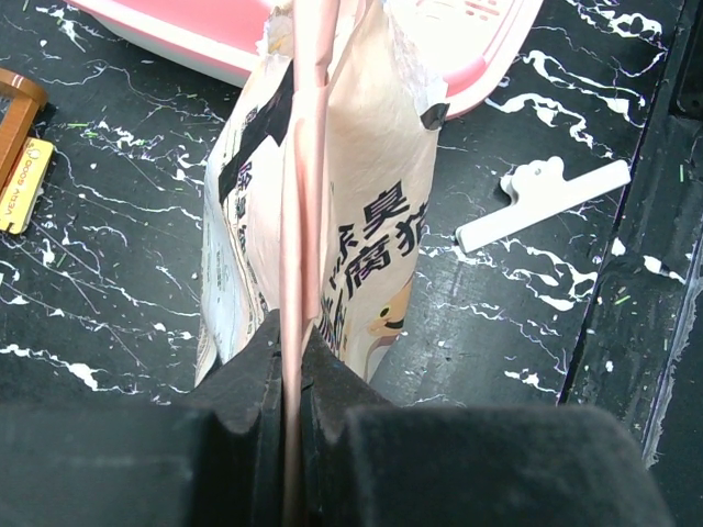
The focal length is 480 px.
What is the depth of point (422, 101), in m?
0.160
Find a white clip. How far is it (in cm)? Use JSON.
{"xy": [545, 194], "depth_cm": 37.1}
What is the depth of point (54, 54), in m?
0.410
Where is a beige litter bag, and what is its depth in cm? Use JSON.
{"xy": [387, 109], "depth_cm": 14.1}
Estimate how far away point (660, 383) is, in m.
0.358
